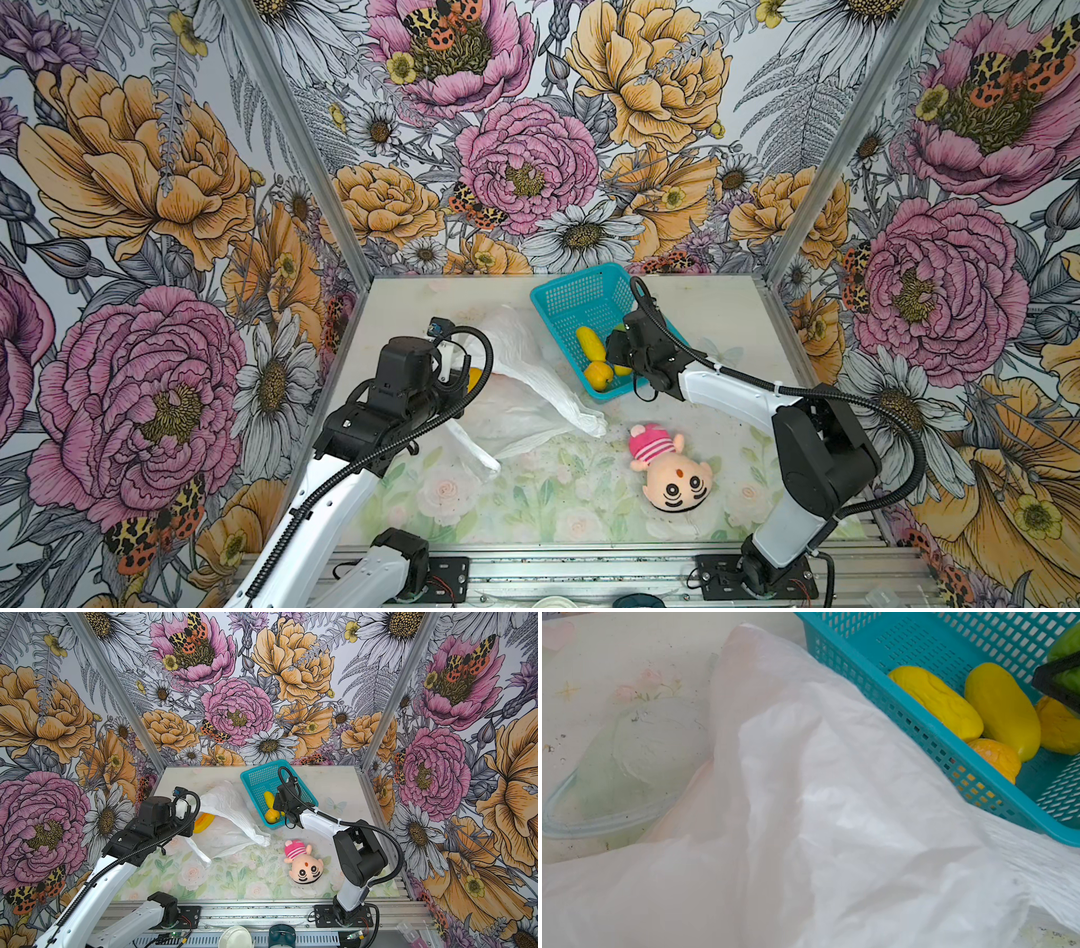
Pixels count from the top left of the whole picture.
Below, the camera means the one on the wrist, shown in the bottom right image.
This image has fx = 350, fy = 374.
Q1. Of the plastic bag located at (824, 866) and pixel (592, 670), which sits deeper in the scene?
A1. pixel (592, 670)

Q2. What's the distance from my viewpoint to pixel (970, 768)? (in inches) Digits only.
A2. 12.4

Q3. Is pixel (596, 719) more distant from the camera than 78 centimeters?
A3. No

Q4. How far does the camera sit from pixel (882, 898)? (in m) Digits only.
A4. 0.080

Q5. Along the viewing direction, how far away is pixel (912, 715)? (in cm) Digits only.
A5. 32.9

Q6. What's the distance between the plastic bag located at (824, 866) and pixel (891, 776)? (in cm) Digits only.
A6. 3.8

